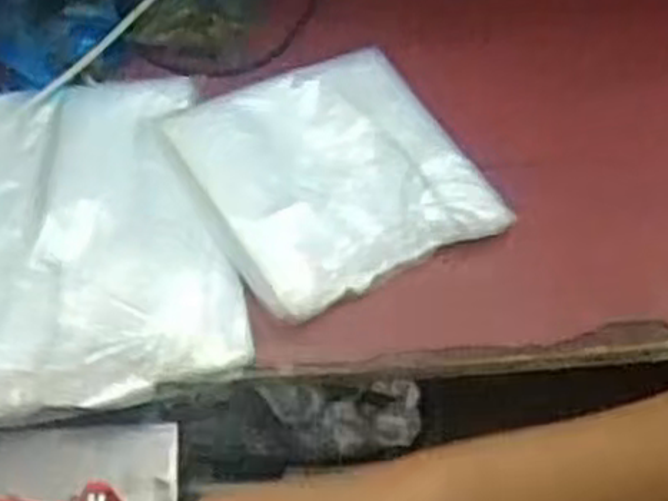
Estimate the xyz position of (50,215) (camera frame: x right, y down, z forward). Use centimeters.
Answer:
(-21.2, -2.7, 77.0)

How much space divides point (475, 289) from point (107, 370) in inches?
11.29

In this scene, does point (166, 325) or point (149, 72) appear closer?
point (166, 325)

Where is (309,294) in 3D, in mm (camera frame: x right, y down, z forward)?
(-18, 31, 746)

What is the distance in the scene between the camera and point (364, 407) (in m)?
0.976

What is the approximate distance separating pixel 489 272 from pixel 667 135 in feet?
0.666

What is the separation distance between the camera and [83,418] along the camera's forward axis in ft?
2.320

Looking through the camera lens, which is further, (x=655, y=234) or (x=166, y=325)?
(x=655, y=234)

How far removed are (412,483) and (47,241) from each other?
1.361 ft

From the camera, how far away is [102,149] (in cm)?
80.5

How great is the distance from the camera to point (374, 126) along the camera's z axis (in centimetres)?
84.5

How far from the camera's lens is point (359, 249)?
759 millimetres

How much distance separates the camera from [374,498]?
0.438 m

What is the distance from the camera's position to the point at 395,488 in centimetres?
43.9

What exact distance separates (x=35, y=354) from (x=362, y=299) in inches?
9.22

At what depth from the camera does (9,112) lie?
82.5 cm

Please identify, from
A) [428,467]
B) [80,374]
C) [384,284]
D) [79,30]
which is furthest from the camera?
[79,30]

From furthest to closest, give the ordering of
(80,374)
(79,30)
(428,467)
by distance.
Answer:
(79,30) → (80,374) → (428,467)

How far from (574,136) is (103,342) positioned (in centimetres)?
41.2

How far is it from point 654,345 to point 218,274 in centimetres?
32.3

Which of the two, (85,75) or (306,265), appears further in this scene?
(85,75)

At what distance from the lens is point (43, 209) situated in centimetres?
77.1

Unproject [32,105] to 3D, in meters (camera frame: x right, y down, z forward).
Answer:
(-0.242, -0.117, 0.817)
